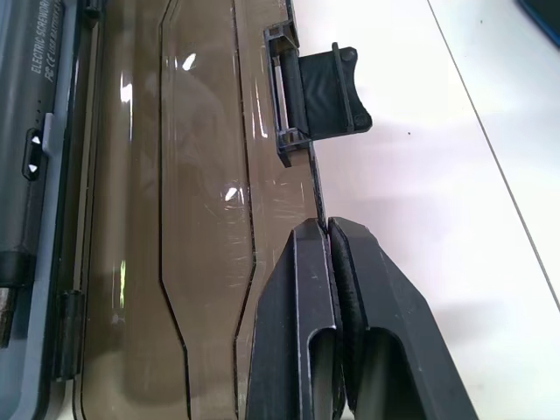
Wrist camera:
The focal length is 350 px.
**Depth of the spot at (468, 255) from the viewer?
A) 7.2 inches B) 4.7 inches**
A

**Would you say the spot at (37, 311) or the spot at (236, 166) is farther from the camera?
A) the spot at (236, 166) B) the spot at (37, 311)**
A

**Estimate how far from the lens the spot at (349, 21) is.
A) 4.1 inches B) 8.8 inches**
B

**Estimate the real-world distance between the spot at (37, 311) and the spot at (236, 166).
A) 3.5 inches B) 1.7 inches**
A

